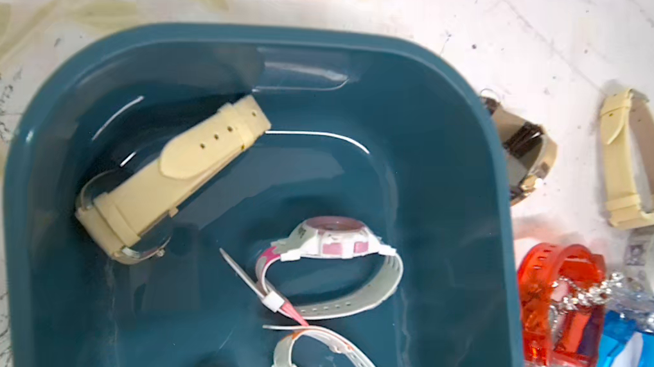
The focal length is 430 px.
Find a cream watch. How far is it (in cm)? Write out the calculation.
Position in the image: (627, 119)
Edge pixels: (607, 98), (652, 225)
Span in pixels = sqrt((652 - 607)^2 + (225 - 98)^2) = 135 px
Physical span: about 7.5 cm
Distance from the camera = focal length * physical span / span in pixels = 430 * 7.5 / 135 = 23.9 cm
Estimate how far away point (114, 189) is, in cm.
15.9
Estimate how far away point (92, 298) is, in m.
0.169
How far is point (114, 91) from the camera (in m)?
0.143
